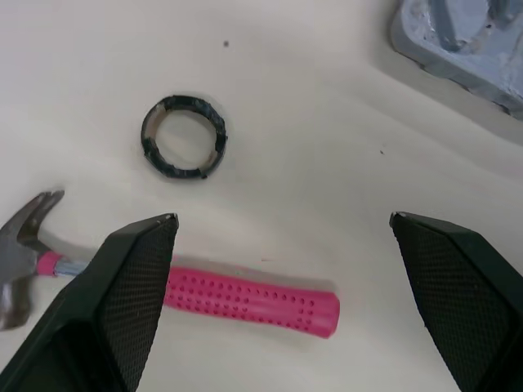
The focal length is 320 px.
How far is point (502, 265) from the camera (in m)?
0.065
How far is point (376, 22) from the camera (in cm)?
16.7
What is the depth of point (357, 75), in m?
0.168
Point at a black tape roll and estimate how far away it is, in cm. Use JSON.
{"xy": [184, 137], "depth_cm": 17.0}
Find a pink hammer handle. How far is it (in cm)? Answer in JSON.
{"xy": [246, 298], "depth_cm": 16.2}
